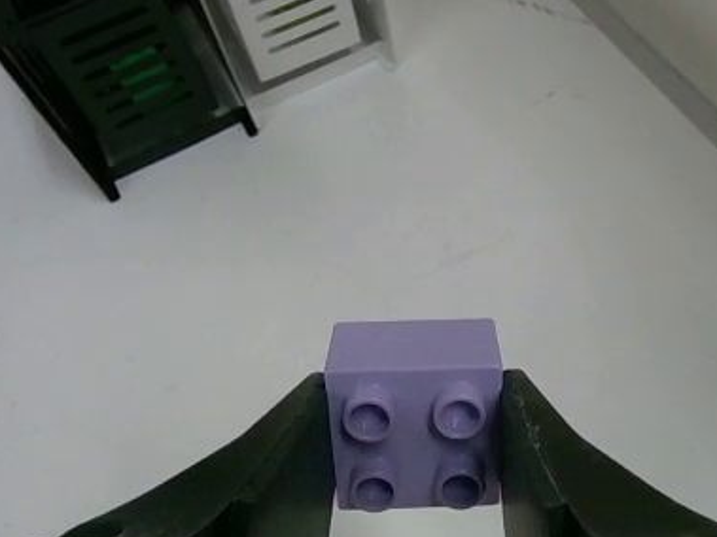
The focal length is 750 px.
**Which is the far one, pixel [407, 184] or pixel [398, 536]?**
pixel [407, 184]

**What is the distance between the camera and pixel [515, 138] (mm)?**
477 millimeters

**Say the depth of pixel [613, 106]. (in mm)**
476 millimeters

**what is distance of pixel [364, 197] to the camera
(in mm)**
475 millimeters

